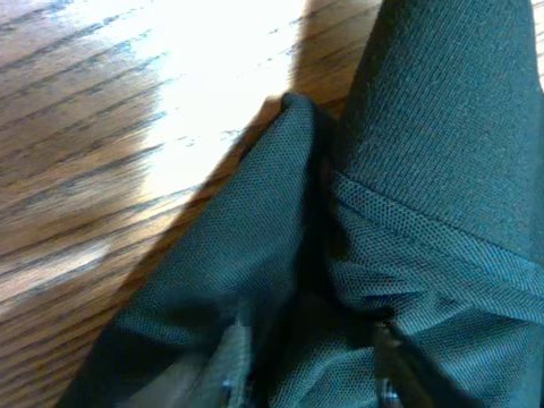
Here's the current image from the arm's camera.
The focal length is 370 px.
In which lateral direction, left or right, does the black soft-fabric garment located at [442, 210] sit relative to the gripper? Right
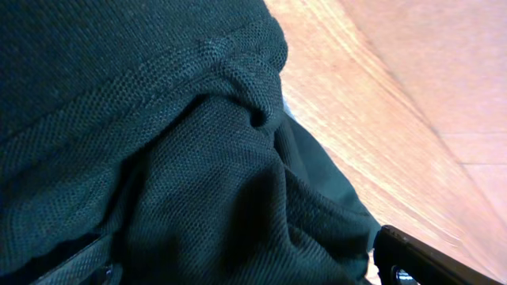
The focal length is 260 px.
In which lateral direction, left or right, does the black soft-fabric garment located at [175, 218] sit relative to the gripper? Left
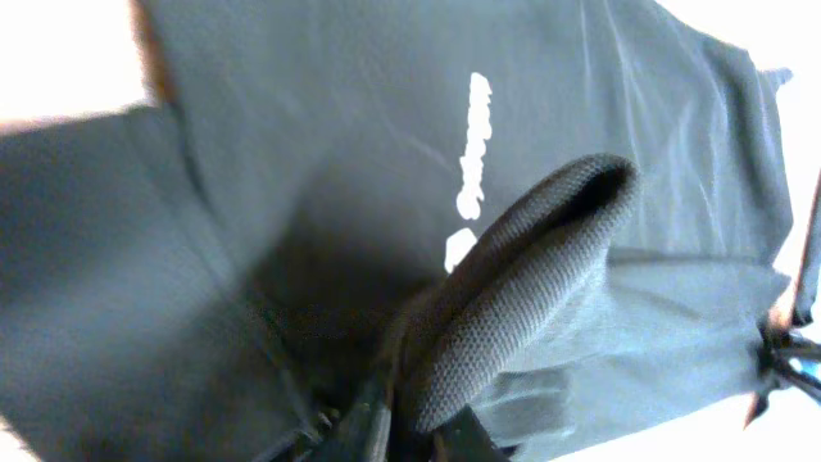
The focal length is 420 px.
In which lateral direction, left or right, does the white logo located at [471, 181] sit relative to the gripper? Right
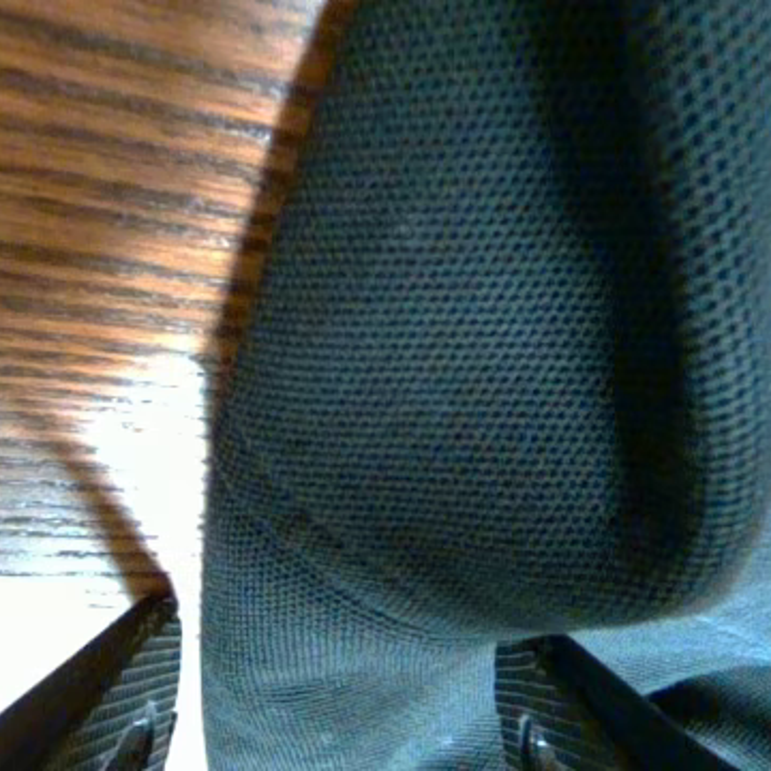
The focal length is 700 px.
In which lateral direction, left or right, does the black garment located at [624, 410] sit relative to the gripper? Right
